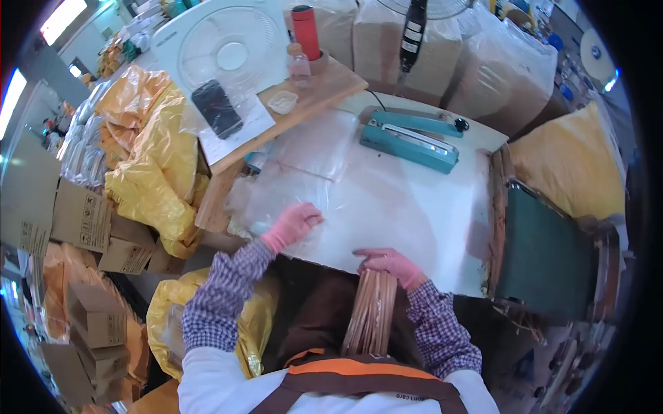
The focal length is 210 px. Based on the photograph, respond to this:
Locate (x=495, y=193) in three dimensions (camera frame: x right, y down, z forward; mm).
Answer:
(612, -29, 542)

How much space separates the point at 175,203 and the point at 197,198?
4.97 inches

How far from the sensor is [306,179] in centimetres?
57.5

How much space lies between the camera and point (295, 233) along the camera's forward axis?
0.418 meters

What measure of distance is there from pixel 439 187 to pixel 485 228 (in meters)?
0.210

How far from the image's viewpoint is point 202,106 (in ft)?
1.441

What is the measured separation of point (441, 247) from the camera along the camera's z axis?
0.536 m

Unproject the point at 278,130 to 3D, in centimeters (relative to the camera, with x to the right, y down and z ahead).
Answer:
(-10.2, -18.6, 53.1)

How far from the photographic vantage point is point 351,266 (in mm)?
533

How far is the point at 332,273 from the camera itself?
58.4cm

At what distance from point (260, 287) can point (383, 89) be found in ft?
3.981

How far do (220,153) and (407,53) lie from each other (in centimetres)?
65.8

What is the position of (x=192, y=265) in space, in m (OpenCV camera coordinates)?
(-0.718, 0.368, 1.035)

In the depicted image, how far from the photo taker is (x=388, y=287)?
1.288ft

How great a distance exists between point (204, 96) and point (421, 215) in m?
0.650

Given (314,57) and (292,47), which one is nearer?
(292,47)

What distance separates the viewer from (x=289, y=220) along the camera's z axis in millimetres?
417

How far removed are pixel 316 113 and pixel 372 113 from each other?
0.164m

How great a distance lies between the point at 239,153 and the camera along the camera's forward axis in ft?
1.702

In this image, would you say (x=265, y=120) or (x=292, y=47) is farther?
(x=265, y=120)
